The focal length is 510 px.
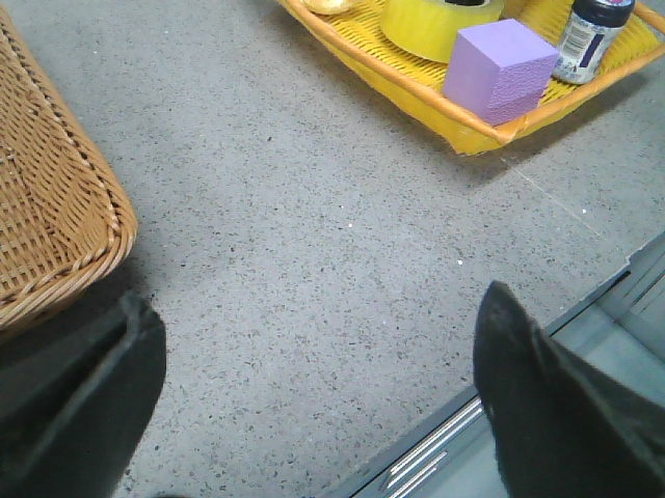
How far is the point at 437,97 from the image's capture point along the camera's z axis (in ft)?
1.19

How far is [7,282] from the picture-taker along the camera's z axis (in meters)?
0.29

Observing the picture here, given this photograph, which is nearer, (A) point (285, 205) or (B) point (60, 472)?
(B) point (60, 472)

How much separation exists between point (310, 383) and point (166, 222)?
152mm

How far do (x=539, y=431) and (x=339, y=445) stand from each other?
20.2 centimetres

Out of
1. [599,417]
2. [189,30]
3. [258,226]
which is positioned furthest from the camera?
[189,30]

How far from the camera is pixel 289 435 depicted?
0.27m

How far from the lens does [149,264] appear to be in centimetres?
32.9

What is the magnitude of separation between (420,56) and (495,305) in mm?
430

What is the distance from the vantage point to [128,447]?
91mm

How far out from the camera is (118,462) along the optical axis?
0.09m

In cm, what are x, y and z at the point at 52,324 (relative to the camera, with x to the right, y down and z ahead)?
(-16.1, 5.6, 29.5)

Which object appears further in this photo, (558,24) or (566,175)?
(558,24)

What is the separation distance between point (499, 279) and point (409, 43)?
0.25 meters

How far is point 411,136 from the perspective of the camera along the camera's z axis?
0.43 m

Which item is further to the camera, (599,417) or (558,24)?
(558,24)

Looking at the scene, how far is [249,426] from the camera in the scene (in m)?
0.27

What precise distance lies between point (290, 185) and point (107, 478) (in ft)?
1.01

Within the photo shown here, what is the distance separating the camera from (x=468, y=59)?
410 millimetres

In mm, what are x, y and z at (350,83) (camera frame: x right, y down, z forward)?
(16, -133, 475)

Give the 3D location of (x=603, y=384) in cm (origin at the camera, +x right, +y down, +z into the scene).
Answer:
(3.9, 2.3, 7.5)

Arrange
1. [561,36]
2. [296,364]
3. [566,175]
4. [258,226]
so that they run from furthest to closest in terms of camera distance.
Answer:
[561,36]
[566,175]
[258,226]
[296,364]
